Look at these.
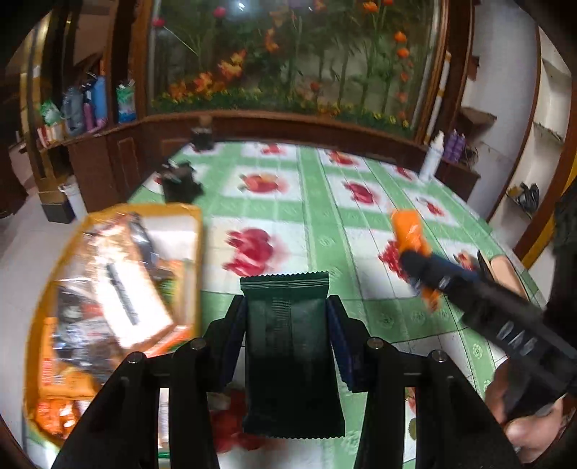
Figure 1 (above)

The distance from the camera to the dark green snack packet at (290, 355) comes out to 4.1 inches.
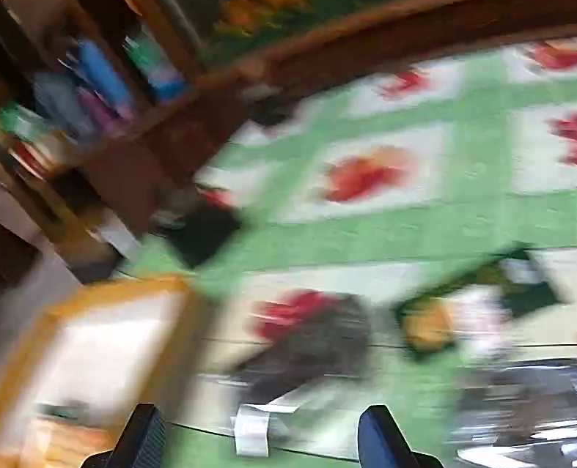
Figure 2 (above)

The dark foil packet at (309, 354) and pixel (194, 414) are 3.7 inches apart.
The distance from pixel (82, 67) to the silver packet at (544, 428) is 71.3 inches.
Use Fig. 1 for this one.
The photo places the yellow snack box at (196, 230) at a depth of 9.3 inches.
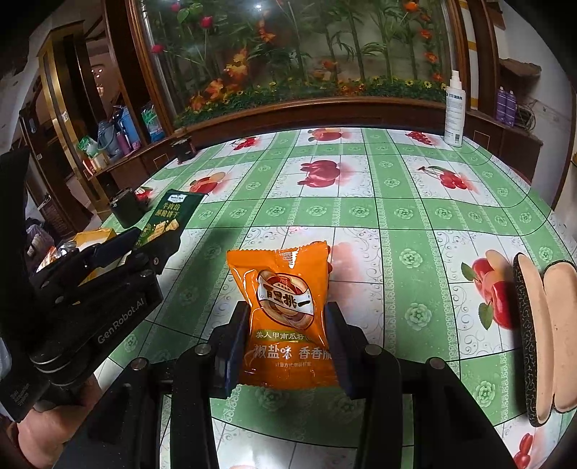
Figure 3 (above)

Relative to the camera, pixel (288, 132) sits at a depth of 19.3 inches.
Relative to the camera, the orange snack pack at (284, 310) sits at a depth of 4.5 inches.
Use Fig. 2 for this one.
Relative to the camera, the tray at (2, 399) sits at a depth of 12.6 inches.
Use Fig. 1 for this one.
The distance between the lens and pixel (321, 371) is 3.9 inches.
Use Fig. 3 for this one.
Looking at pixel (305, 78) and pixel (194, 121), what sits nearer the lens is pixel (305, 78).
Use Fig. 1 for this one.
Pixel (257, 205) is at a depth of 14.2 inches.
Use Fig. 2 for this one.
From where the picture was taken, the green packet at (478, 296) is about 7.8 inches away.
